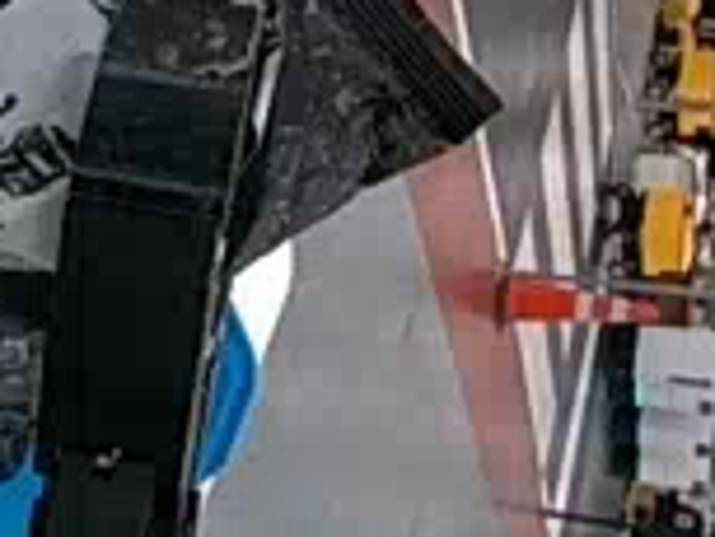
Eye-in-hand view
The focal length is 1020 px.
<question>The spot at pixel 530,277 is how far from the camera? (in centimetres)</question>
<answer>approx. 505.0cm</answer>
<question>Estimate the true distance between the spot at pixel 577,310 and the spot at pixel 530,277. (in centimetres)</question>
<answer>approx. 27.6cm</answer>
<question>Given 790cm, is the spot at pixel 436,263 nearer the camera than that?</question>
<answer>yes</answer>
